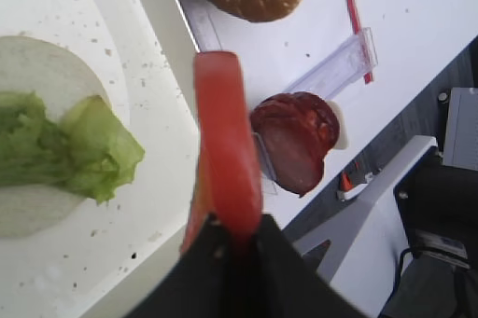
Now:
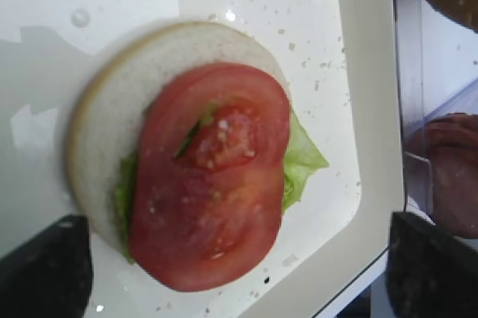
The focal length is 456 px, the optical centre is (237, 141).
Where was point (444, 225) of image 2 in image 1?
[287, 187]
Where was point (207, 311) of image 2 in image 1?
[75, 285]
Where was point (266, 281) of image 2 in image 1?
[133, 256]
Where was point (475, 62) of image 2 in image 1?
[308, 55]
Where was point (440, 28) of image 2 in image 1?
[259, 29]
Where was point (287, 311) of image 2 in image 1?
[154, 278]
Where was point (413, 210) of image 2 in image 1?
[266, 181]
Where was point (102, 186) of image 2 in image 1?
out of view
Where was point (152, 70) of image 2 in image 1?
out of view
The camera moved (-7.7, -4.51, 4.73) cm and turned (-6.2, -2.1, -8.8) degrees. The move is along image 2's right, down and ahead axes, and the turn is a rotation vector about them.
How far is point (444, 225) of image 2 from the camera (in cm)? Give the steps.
Match in image 1: (287, 187)
Lens distortion: small
With the camera's turn undone = (287, 187) rotated by (6.2, 2.1, 8.8) degrees = (300, 146)
Disparity in x = 300 - 444 = -144 px
Pixels from centre = 300 - 237 = 63 px
Depth = (focal length * move right - pixels from centre * move ahead) / disparity = (456 * (-7.7) - 63 * 4.73) / (-144) = (-3511.2 - 297.99) / (-144) = -3809.19 / (-144) = 26.5 cm
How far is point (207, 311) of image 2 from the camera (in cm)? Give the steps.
Match in image 1: (75, 285)
Lens distortion: small
With the camera's turn undone = (75, 285) rotated by (6.2, 2.1, 8.8) degrees = (82, 207)
Disparity in x = 82 - 207 = -125 px
Pixels from centre = 82 - 237 = -155 px
Depth = (focal length * move right - pixels from centre * move ahead) / disparity = (456 * (-7.7) - (-155) * 4.73) / (-125) = (-3511.2 - (-733.15)) / (-125) = -2778.05 / (-125) = 22.2 cm
